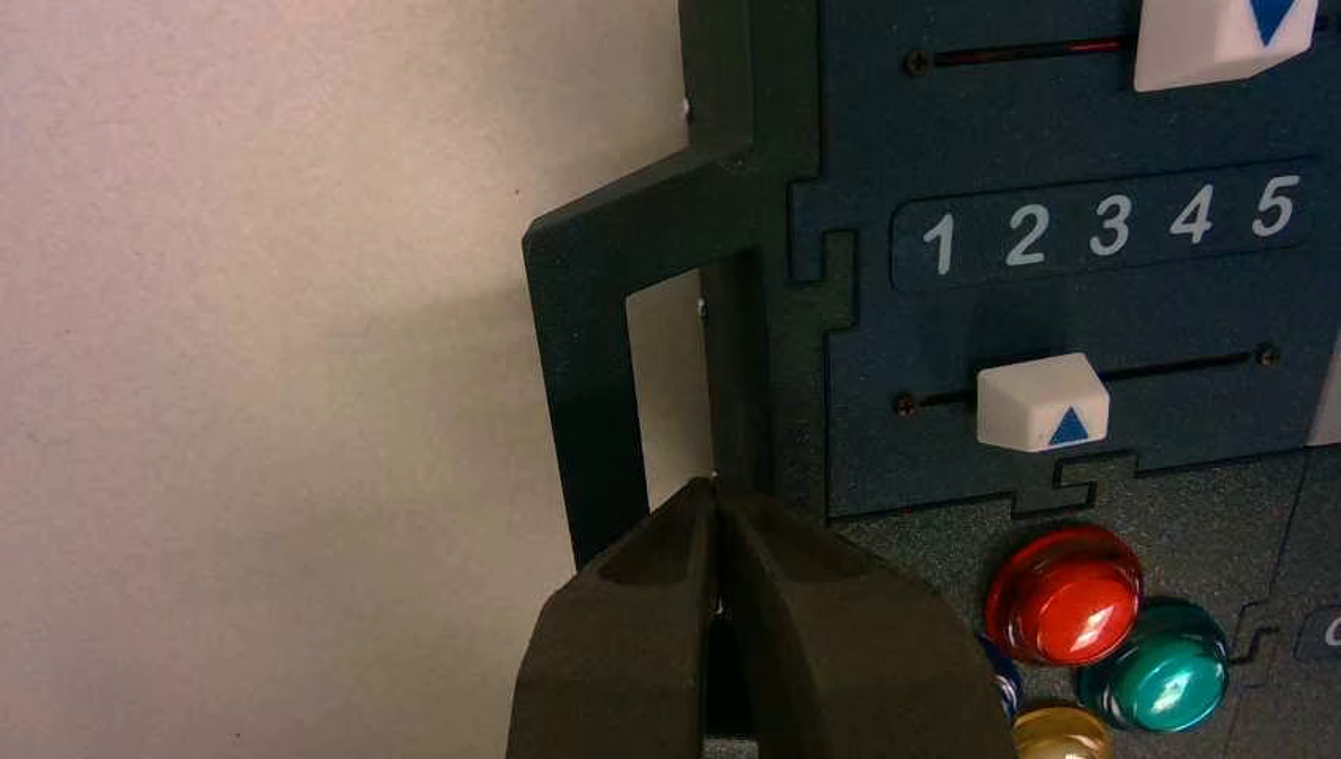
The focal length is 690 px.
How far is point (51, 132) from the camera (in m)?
0.17
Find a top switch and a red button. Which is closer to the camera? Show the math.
Top switch: pixel (1213, 40), depth ≈ 9.2 cm
Red button: pixel (1063, 596), depth ≈ 13.4 cm
Comparison: 9.2 < 13.4
Closer: top switch
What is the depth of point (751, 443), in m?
0.13
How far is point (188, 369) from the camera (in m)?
0.20
